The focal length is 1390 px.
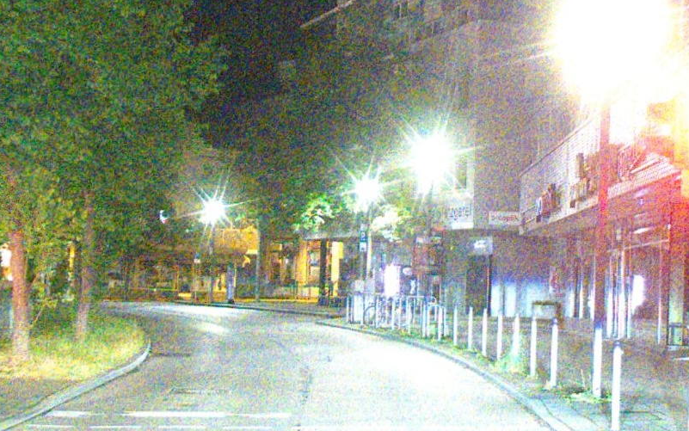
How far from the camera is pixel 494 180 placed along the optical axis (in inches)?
2116

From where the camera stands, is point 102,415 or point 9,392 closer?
point 102,415

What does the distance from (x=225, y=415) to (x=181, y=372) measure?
743cm

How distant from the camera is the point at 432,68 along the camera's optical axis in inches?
2279

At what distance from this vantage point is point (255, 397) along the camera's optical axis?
18.2 m

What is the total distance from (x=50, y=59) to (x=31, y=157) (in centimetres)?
166

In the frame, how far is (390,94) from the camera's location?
172 ft

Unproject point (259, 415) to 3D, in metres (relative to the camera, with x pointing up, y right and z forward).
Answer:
(-2.18, -0.97, 15.95)

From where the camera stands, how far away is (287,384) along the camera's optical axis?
67.5 feet

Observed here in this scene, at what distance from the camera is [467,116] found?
179ft

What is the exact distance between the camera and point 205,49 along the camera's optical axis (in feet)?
99.8

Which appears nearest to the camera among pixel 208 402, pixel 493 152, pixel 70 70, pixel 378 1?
pixel 208 402

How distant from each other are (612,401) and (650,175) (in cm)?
823

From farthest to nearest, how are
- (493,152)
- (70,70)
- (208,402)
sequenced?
(493,152) > (70,70) > (208,402)

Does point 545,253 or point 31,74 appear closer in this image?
point 31,74

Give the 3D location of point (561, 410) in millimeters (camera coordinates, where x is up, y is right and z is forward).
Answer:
(-2184, 2549, 16148)

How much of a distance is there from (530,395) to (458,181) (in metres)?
38.3

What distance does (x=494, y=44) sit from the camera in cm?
5397

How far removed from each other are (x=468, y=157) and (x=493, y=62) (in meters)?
3.67

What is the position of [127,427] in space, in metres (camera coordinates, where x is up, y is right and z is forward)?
(-2.13, -2.29, 14.79)

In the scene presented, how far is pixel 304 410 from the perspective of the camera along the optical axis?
16575 millimetres

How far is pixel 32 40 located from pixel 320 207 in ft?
116

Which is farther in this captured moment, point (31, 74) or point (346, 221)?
point (346, 221)
